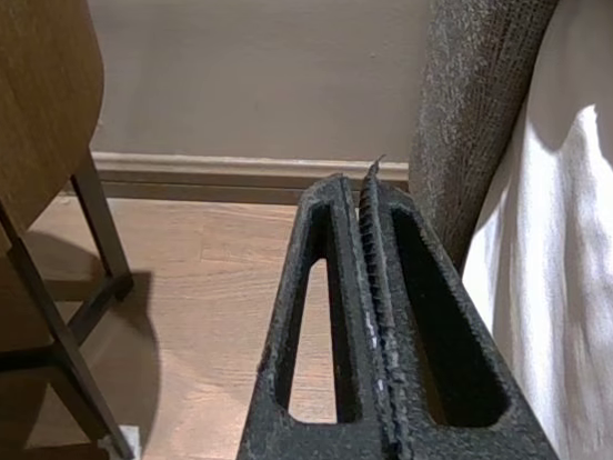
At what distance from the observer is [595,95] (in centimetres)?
33.5

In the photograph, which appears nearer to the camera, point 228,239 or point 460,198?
point 460,198

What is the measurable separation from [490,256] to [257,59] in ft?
1.558

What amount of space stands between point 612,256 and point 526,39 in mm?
144

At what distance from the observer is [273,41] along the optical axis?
33.91 inches

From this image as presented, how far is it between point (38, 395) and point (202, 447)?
0.244 m

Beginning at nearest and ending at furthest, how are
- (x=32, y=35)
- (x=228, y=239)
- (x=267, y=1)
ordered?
(x=32, y=35) < (x=267, y=1) < (x=228, y=239)

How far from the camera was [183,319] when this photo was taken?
1.037 meters

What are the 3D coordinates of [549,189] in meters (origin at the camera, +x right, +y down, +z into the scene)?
(0.125, -0.021, 0.374)

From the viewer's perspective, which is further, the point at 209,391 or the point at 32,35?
the point at 209,391

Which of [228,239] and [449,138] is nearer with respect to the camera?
[449,138]

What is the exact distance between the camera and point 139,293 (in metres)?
1.066

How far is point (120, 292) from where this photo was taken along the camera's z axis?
1039mm

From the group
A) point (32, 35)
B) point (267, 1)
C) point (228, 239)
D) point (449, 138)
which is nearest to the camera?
point (32, 35)

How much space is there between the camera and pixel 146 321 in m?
1.034

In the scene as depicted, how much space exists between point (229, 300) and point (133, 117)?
0.300 metres

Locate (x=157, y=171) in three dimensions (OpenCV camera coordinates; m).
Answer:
(-0.226, -0.088, 1.068)

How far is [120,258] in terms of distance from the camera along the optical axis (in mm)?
998

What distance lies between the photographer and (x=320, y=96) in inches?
36.88

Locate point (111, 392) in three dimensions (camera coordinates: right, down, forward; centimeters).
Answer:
(-26.6, 22.1, 96.2)

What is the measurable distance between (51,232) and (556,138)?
89.4 centimetres

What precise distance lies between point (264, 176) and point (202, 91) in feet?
0.609

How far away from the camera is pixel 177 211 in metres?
1.146
